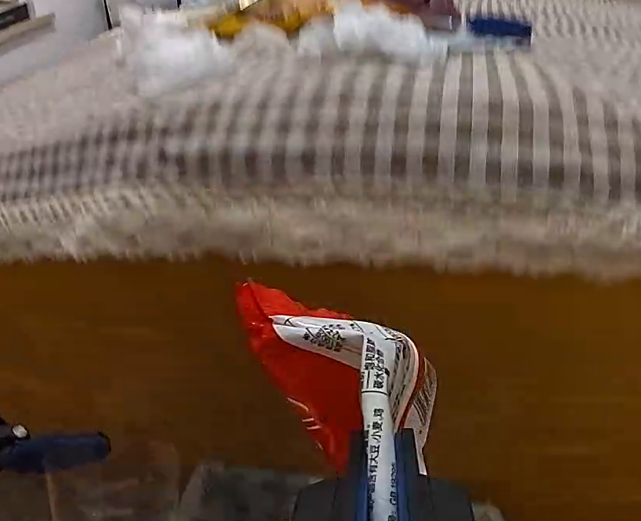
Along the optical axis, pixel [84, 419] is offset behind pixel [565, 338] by 19.2 cm.
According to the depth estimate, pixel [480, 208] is 18.4 cm from the camera.
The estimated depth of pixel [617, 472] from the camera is 26.1 cm.
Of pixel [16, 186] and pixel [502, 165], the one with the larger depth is pixel [16, 186].
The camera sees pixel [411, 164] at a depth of 18.9 cm.
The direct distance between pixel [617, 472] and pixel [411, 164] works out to 25.7 cm.
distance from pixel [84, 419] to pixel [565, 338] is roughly 40.4 cm
